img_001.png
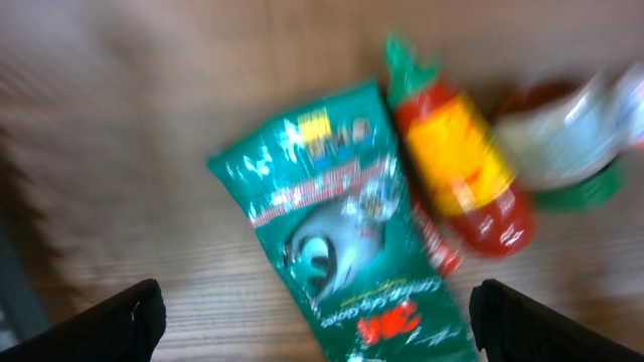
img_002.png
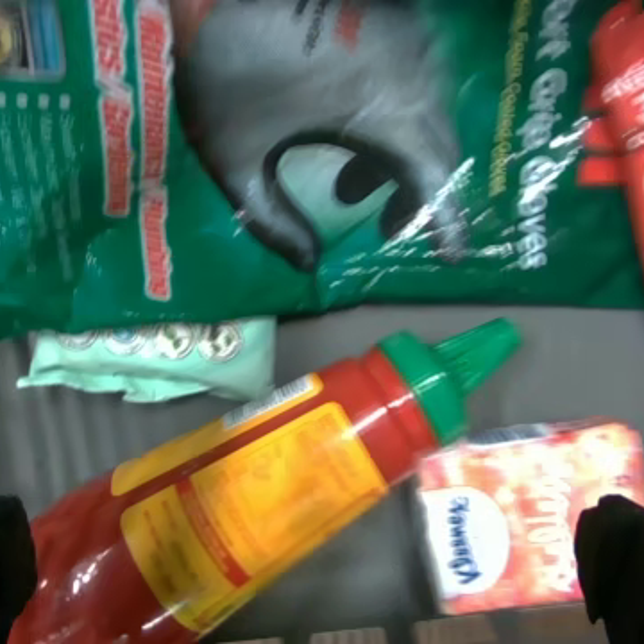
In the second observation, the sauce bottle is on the left.
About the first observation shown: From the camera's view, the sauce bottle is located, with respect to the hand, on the right.
